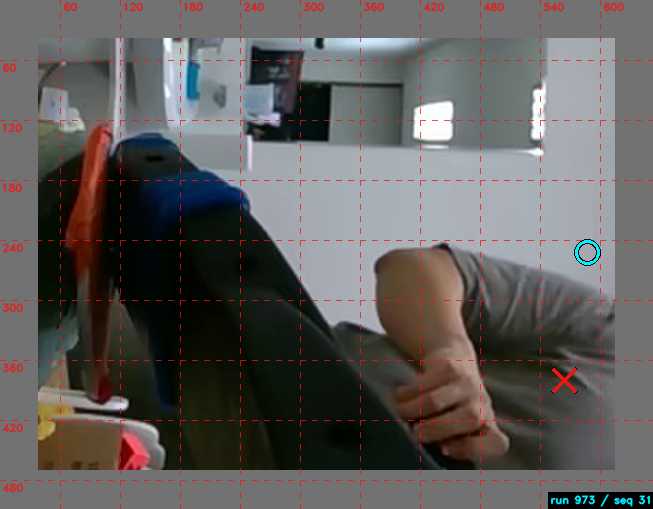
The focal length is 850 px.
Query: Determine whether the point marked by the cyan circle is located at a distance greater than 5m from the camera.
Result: No
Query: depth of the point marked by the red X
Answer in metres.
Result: About 1.01m
